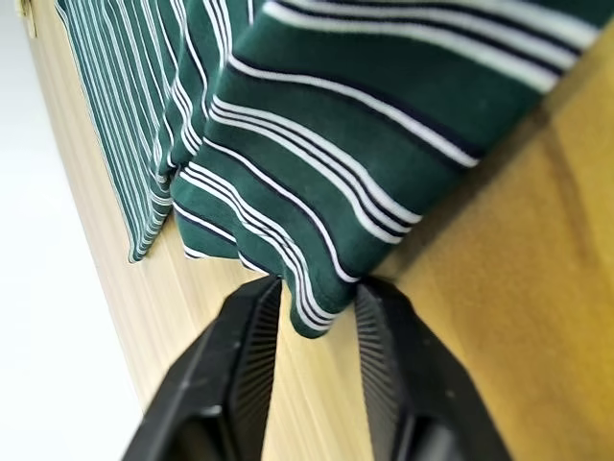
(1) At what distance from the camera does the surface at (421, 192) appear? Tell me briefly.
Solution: 7.3 centimetres or so.
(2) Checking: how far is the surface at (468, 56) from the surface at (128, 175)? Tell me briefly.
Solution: ~28.6 centimetres
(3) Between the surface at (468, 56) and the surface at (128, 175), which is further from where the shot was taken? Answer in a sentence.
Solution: That's the surface at (128, 175).
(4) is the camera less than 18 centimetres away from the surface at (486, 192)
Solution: yes
